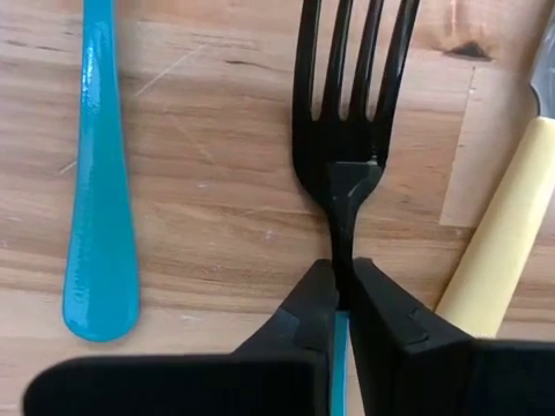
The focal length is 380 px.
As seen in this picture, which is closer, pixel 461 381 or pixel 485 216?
pixel 461 381

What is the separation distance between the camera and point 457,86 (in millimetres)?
94

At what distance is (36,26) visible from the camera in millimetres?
89

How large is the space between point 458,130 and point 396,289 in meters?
0.05

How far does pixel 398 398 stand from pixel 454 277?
60mm

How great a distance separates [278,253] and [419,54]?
65 millimetres

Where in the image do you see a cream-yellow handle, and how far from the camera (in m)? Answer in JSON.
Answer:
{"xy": [509, 220], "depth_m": 0.098}

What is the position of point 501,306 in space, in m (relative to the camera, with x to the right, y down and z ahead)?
(0.065, 0.029, 0.104)

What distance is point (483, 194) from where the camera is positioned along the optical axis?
0.10 meters

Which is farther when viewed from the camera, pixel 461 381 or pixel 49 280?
pixel 49 280

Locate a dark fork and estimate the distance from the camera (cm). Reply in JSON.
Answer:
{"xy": [356, 98], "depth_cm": 9.3}

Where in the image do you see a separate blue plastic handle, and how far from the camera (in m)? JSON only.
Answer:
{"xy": [100, 198], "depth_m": 0.100}

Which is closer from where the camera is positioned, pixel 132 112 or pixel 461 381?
pixel 461 381

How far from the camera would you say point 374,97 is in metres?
0.09

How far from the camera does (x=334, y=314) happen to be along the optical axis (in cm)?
7.1

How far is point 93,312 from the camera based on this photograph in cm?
10.8

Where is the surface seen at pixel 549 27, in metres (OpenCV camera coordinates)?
(0.068, -0.045, 0.088)

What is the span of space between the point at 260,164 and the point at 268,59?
0.086ft

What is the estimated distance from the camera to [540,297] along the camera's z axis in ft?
0.38

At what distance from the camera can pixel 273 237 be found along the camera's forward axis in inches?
4.19
